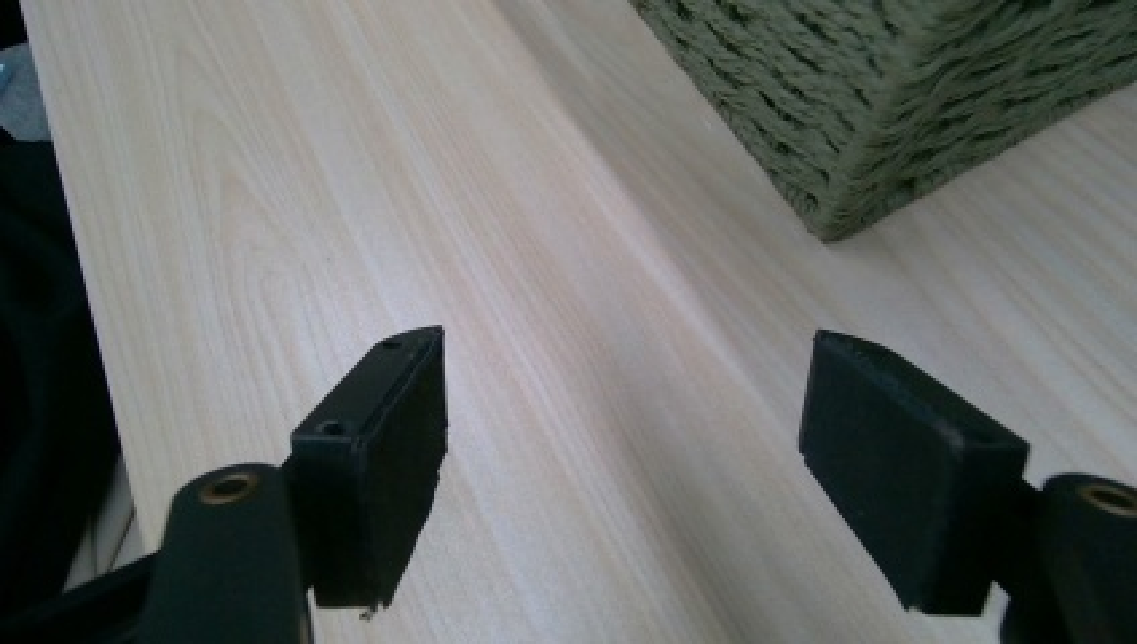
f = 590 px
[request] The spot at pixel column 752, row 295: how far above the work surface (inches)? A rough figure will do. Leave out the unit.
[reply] 0
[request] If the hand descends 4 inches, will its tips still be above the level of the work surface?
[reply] no
